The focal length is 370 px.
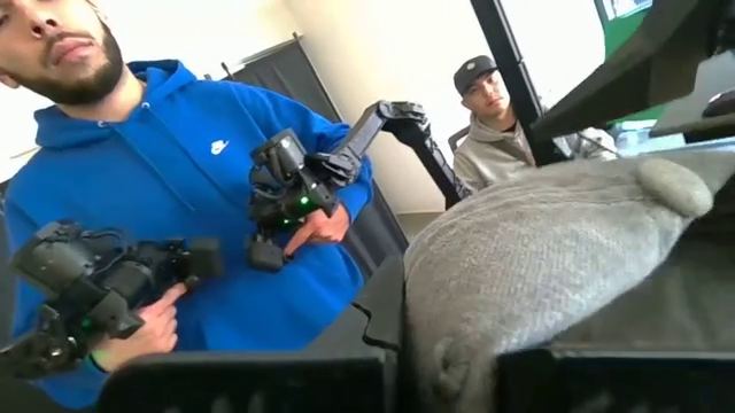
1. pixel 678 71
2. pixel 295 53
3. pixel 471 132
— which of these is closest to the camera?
pixel 678 71

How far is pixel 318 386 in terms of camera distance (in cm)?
3.4

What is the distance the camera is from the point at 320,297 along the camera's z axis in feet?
2.513

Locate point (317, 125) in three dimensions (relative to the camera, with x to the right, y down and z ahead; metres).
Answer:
(-0.129, -0.193, 0.885)

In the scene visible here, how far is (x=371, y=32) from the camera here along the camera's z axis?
107.34 inches

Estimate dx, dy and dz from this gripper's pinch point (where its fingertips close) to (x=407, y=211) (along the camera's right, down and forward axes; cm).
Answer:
(36.0, 3.7, 376.0)

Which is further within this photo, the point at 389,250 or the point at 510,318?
the point at 389,250

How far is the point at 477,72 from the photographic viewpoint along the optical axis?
1.170 m

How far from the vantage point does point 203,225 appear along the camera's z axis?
703mm

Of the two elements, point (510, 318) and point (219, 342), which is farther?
point (219, 342)

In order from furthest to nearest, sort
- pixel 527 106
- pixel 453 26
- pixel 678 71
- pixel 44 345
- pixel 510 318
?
1. pixel 453 26
2. pixel 527 106
3. pixel 44 345
4. pixel 678 71
5. pixel 510 318

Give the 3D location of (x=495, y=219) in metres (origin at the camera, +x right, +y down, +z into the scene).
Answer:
(0.030, 0.003, 0.089)

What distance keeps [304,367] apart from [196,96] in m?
0.863

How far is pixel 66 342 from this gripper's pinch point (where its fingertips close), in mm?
498

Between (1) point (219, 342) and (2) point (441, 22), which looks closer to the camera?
(1) point (219, 342)

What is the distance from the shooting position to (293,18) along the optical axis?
2.898m

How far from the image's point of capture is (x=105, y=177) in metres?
0.682

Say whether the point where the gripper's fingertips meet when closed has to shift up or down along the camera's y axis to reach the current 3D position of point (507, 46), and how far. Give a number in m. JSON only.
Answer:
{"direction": "up", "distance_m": 0.272}

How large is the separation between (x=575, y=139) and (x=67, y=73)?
0.897 meters

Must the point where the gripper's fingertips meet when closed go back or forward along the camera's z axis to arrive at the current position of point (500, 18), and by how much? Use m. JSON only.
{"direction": "forward", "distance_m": 0.457}

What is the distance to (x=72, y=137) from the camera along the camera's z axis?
27.10 inches

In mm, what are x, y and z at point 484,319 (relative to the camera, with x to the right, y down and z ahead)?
(20, 20, 66)

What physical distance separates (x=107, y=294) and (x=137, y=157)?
0.356 metres

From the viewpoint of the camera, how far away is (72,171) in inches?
26.81

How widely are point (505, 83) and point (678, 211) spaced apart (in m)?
0.586

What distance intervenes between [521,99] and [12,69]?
852 mm

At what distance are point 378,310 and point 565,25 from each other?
355.2 centimetres
